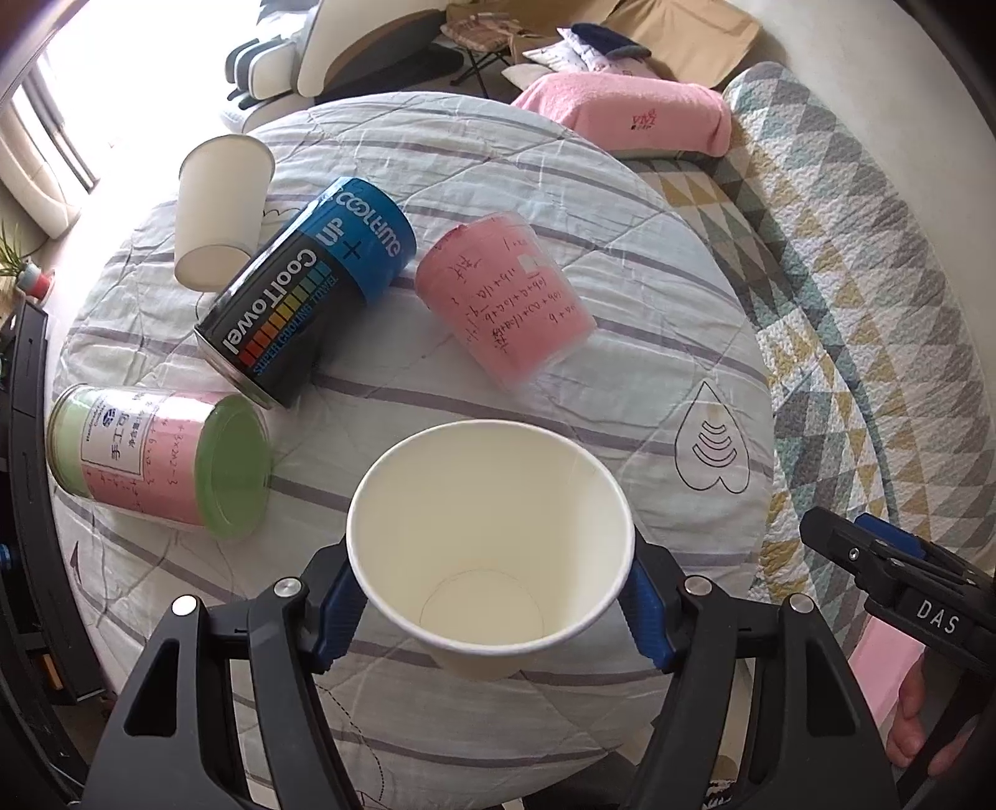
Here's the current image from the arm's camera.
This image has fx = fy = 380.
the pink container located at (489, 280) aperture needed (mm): 55
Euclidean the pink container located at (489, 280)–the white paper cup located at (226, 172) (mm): 181
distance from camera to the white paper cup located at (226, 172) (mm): 157
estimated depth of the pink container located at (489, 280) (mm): 153
